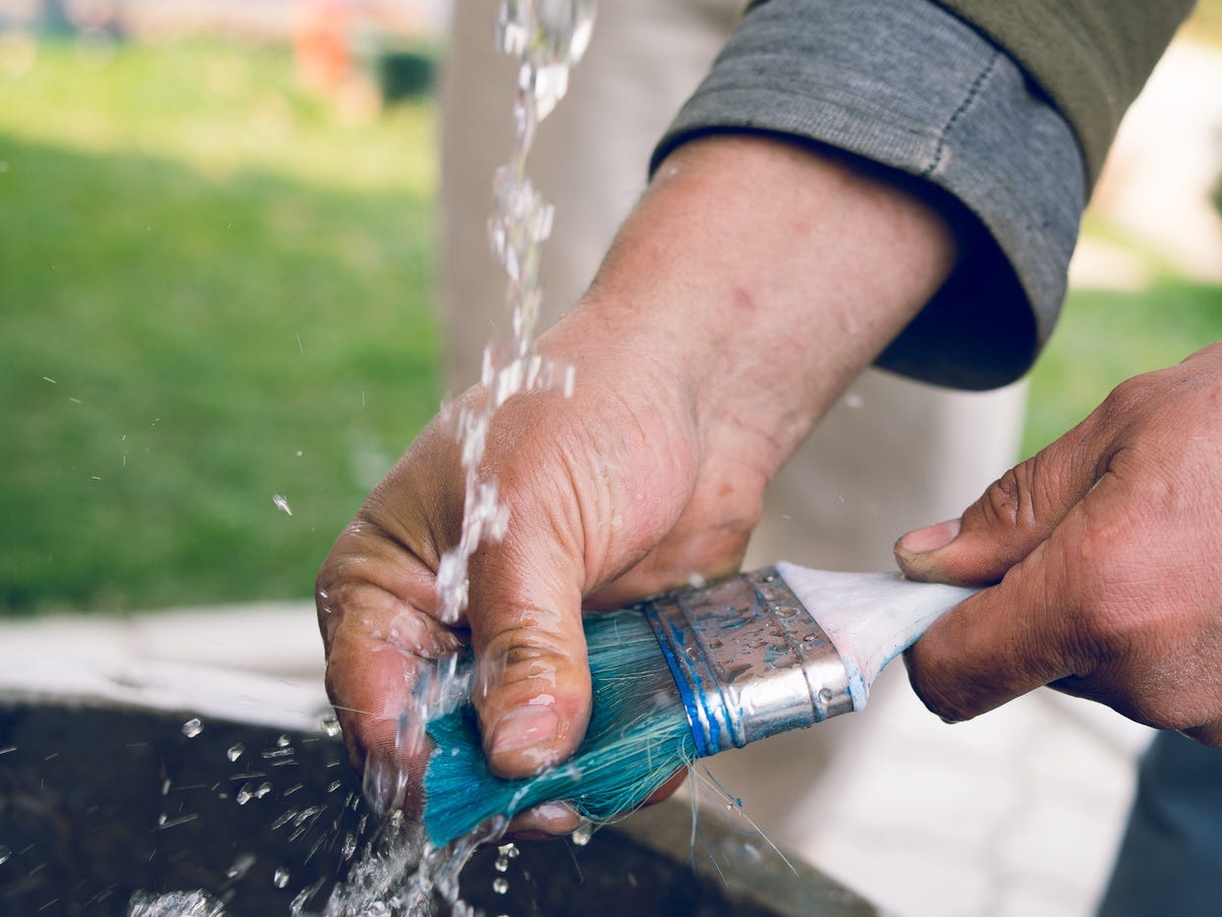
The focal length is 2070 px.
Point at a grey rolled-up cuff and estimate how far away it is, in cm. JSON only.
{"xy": [928, 138], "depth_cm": 57.6}
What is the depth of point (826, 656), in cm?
50.7
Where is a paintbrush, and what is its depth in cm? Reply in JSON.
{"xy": [694, 686], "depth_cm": 50.2}
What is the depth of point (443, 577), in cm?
54.2
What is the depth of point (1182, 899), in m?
0.750
